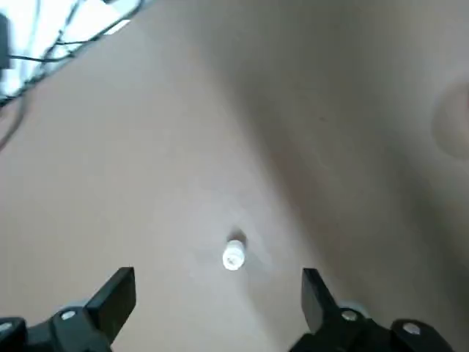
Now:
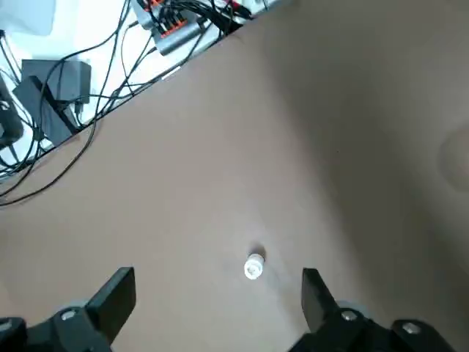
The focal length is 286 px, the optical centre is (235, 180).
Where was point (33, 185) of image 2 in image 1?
out of view
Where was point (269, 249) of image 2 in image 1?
[249, 235]
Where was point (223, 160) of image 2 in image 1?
[192, 135]
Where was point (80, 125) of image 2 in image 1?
[7, 96]
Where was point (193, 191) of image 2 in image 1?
[157, 173]
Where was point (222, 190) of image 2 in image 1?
[192, 170]
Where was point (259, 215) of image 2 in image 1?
[236, 198]
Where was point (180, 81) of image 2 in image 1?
[131, 37]
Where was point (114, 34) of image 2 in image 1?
out of view
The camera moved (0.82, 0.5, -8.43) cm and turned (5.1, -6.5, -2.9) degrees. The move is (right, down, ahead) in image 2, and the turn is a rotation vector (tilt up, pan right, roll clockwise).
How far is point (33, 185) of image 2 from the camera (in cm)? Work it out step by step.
Same point in image 1: out of view, so can't triangulate
Depth ≈ 66.4 cm
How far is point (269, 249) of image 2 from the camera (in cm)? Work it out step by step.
Same point in image 1: (249, 235)
Lens distortion: small
With the camera's turn undone = (249, 235) rotated by (-5.1, 6.5, 2.9) degrees = (279, 264)
Disparity in y = 264 - 249 = 15 px
Pixels from centre = 264 - 180 = 84 px
Depth = (focal length × move down - pixels from centre × move ahead) / disparity = (286 × 0.5 - 84 × (-8.43)) / 15 = (143 - (-708.12)) / 15 = 851.12 / 15 = 56.7 cm
